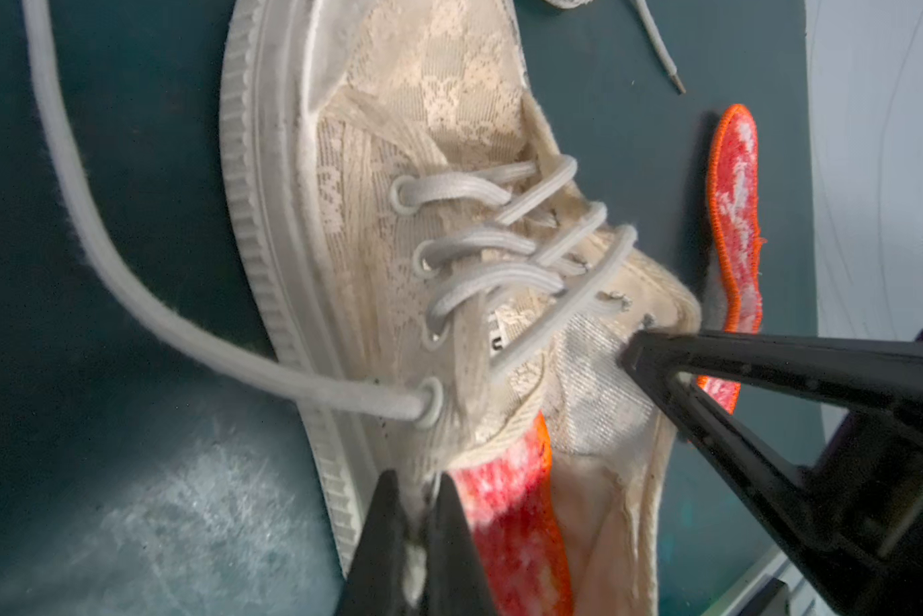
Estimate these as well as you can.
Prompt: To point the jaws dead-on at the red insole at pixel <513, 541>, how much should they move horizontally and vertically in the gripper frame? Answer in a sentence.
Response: The sideways and vertical offset from the gripper's axis to the red insole at pixel <513, 541> is 1.2 inches right and 1.8 inches down.

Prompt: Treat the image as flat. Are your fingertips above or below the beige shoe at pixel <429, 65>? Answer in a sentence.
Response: The fingertips appear below the beige shoe at pixel <429, 65> in the image.

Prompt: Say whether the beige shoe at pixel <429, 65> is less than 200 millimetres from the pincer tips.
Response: Yes

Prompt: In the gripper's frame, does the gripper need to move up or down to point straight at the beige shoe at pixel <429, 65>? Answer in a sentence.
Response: In the tool frame, the vertical direction toward the beige shoe at pixel <429, 65> is up.

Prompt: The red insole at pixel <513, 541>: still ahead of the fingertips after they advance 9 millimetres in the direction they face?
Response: Yes

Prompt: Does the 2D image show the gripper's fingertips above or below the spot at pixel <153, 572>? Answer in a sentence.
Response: The gripper's fingertips appear above the spot at pixel <153, 572> in the 2D image.

